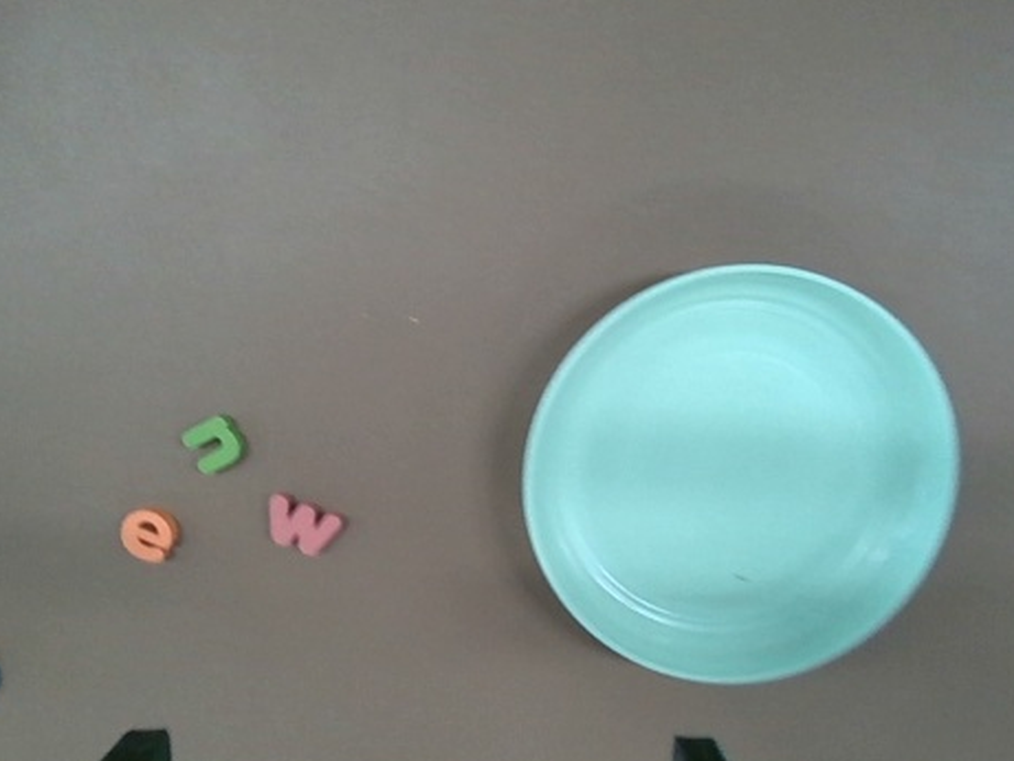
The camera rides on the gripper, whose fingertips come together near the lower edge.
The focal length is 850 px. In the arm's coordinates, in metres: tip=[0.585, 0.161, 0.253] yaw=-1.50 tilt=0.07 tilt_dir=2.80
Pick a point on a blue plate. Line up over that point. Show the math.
Blue plate: at (740, 462)
Going straight down, the gripper lands at: (471, 474)
Offset right in the image ≈ 0.130 m
Offset up in the image ≈ 0.006 m
Image right, in the arm's axes = (cos(yaw), sin(yaw)) = (cos(-1.50), sin(-1.50)) = (0.071, -0.997)
Image up, in the arm's axes = (-sin(yaw), cos(yaw)) = (0.997, 0.071)
Move = offset right * image right + offset up * image up = 0.130 * (0.071, -0.997) + 0.006 * (0.997, 0.071) = (0.015, -0.129) m
New position = tip + move = (0.585, 0.161) + (0.015, -0.129) = (0.600, 0.032) m
Distance to move = sqrt(0.015^2 + (-0.129)^2) = 0.130 m
Lined up before the move (within 0.02 m)? 0.130 >= 0.02, so no
